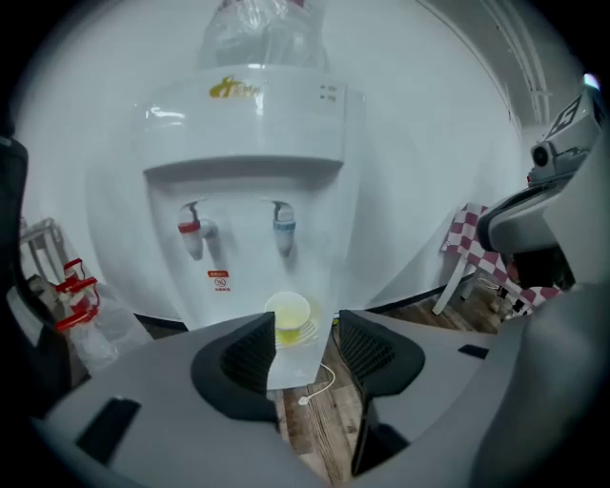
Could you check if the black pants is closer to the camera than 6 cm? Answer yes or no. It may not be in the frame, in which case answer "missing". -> missing
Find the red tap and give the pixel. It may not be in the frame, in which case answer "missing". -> [194, 226]
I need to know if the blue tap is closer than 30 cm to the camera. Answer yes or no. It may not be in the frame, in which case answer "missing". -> yes
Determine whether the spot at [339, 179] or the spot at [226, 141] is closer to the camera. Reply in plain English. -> The spot at [226, 141], it seems.
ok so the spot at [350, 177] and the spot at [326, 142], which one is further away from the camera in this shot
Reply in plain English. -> The spot at [350, 177] is the more distant one.
